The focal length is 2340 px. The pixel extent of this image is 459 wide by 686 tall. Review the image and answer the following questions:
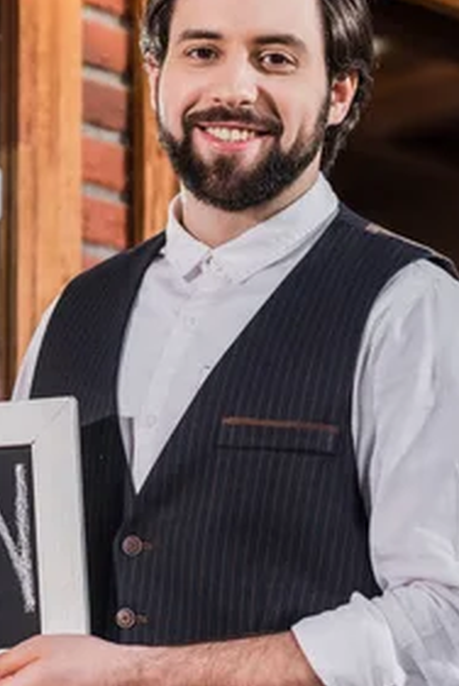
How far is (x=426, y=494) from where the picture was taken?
6.22 feet

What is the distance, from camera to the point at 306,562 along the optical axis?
6.33ft

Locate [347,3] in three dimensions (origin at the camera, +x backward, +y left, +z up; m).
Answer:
(-2.13, -0.11, 0.31)

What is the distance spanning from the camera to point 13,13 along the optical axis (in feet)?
10.2

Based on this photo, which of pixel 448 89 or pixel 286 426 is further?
pixel 448 89

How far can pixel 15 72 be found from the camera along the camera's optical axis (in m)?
3.08

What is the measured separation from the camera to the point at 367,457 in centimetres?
195

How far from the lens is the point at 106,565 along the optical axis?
2006mm

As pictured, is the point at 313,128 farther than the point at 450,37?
No

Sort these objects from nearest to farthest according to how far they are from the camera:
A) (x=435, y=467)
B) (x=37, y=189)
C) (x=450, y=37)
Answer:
(x=435, y=467) → (x=37, y=189) → (x=450, y=37)

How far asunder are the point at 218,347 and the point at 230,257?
10 cm

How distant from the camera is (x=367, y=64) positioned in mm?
2164

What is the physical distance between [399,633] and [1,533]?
37cm

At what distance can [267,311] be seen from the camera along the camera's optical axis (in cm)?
202

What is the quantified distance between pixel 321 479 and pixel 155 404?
17 centimetres

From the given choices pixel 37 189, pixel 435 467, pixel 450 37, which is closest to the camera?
pixel 435 467

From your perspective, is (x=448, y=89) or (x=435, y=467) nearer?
(x=435, y=467)

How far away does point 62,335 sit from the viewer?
217cm

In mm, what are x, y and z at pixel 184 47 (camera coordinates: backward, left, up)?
(-2090, 40, 264)

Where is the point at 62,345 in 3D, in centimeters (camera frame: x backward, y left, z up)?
(-216, 15, 0)

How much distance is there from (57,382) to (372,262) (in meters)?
0.32

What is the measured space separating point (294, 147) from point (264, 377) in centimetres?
22

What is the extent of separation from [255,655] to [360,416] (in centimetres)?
23
